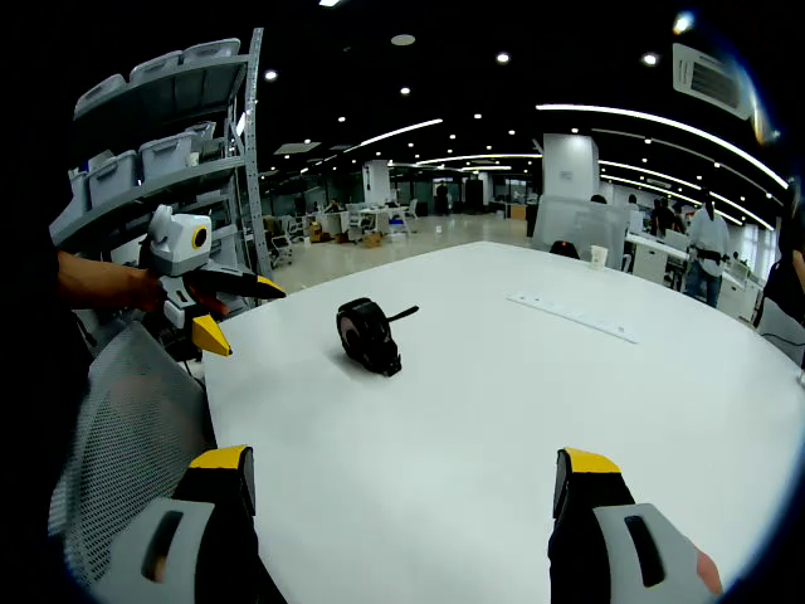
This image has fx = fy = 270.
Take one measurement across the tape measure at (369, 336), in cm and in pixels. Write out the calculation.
Actual size ≈ 8.5 cm
Edges: (361, 365), (379, 305)
Apparent size = √((379 - 361)² + (365 - 305)²) = 63 px
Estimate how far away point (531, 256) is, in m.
0.85
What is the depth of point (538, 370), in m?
0.32
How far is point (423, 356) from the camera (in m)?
0.37
